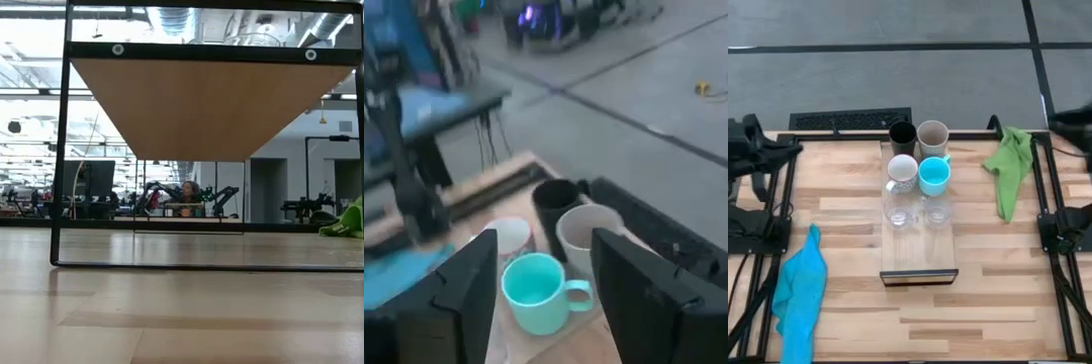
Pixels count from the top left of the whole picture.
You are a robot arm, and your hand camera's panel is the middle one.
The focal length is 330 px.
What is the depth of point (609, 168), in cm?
226.4
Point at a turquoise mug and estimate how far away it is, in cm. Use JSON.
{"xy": [537, 288], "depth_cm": 47.1}
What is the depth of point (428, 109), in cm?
120.8
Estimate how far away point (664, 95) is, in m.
2.863
